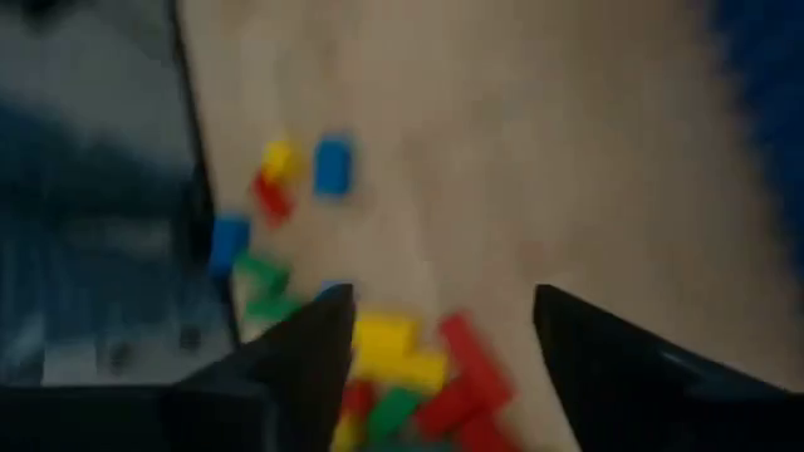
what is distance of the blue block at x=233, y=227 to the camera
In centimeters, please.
About 45.9 centimeters
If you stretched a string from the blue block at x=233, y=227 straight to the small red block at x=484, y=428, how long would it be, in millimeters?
About 334 millimeters
